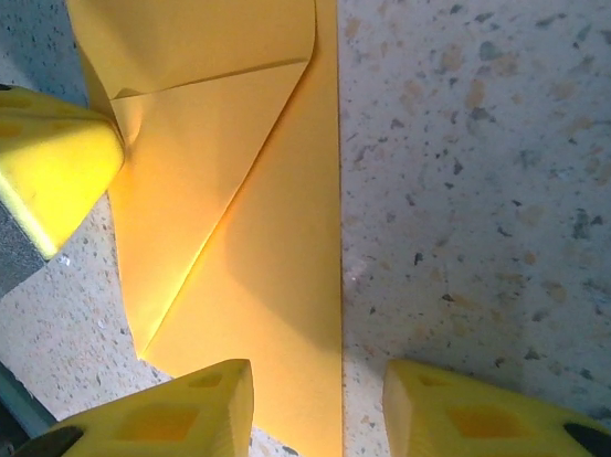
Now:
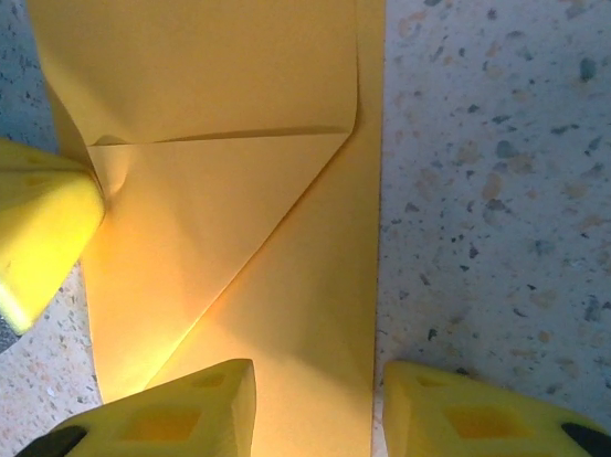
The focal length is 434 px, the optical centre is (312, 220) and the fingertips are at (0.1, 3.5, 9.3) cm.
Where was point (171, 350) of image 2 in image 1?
[180, 284]
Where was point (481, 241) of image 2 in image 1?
[465, 155]
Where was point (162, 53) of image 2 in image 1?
[164, 2]
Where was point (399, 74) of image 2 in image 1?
out of view
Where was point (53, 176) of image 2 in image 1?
[77, 122]
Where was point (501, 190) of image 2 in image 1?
[484, 97]
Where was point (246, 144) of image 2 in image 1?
[229, 82]
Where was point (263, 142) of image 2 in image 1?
[242, 79]
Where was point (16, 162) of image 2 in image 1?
[48, 111]
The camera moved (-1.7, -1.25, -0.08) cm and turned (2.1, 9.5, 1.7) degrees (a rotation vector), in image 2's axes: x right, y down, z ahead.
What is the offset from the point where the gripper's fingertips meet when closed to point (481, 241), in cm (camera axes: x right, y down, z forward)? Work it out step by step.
Match in image 1: (465, 155)
Lens distortion: small
With the camera's turn undone = (465, 155) rotated by (-2.1, -9.5, -1.7) degrees = (386, 170)
Parallax in x = 386 − 481 = -95 px
Pixels from centre = 386 − 312 = 74 px
Depth = (focal length × move right − pixels from centre × move ahead) / parallax = (434 × (-1.7) − 74 × (-0.08)) / (-95) = (-737.8 − (-5.92)) / (-95) = -731.88 / (-95) = 7.7 cm
Right of the camera = (x − centre x) × depth / focal length = (481 − 312) × 7.7 / 434 = 3.0 cm
Down from the camera = (y − centre y) × depth / focal length = (241 − 220) × 7.7 / 434 = 0.4 cm
From the fingertips = (right, down, depth) − fingertips = (3.0, 0.4, 7.7) − (0.1, 3.5, 9.3) = (2.9, -3.1, -1.6) cm
Between the fingers? no
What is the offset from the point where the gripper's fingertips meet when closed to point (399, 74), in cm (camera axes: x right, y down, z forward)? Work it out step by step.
Match in image 1: out of view, so can't triangulate
Estimated depth ≈ 7.7 cm
Right of the camera = (x − centre x) × depth / focal length = (399 − 312) × 7.7 / 434 = 1.5 cm
Down from the camera = (y − centre y) × depth / focal length = (74 − 220) × 7.7 / 434 = -2.6 cm
From the fingertips = (right, down, depth) − fingertips = (1.5, -2.6, 7.7) − (0.1, 3.5, 9.3) = (1.4, -6.1, -1.6) cm
Between the fingers? no
